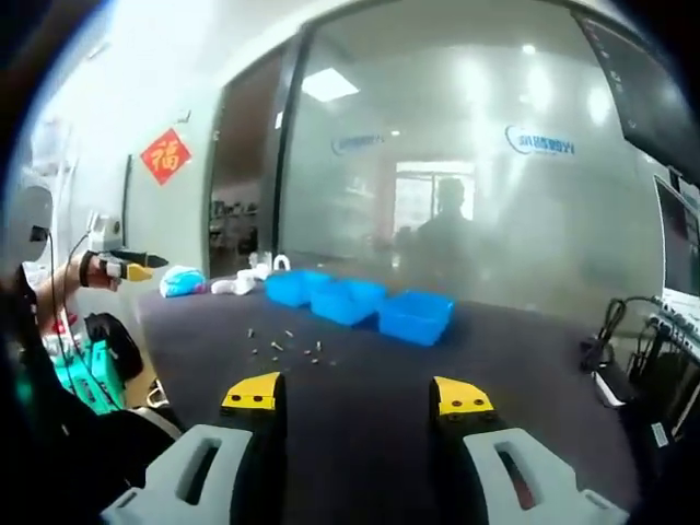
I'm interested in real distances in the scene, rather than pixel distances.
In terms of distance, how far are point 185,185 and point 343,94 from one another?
1351 millimetres

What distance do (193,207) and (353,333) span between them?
5.559 feet

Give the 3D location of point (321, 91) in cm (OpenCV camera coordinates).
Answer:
(-19.2, -81.7, 81.4)

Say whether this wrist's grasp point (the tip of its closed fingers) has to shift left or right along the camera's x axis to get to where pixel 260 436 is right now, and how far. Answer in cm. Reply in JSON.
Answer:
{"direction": "left", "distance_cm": 4.4}

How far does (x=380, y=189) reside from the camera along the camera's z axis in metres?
0.759

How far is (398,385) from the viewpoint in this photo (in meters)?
0.277

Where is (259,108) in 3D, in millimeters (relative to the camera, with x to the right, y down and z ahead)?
(-650, -1018, 1093)

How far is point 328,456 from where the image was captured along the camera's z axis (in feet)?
0.526

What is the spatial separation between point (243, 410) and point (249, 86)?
6.228 ft

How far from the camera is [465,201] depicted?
62.8 centimetres

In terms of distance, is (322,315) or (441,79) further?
(441,79)

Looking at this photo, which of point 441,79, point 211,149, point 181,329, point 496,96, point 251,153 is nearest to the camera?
point 181,329

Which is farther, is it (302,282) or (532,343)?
(302,282)

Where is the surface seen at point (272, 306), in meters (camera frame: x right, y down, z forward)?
(-0.217, 0.088, 0.525)

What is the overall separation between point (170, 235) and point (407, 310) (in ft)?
5.679

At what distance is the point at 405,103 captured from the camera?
2.146ft

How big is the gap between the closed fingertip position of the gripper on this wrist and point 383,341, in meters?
0.284

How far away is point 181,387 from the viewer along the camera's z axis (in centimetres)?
20.0

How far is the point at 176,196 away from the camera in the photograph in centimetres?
123.6

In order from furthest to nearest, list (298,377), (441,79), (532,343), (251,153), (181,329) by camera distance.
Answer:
(251,153), (441,79), (532,343), (181,329), (298,377)

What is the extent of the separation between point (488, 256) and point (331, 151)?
2.265 ft

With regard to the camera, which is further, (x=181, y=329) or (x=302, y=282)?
(x=302, y=282)

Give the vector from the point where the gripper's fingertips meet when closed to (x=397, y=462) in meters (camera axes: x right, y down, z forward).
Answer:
(0.020, 0.119, 0.028)

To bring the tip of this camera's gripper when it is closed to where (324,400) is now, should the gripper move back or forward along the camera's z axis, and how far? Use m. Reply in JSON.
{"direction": "forward", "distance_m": 0.112}

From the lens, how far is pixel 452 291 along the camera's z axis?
2.260ft

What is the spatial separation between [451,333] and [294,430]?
356mm

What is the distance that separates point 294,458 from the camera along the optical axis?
151 mm
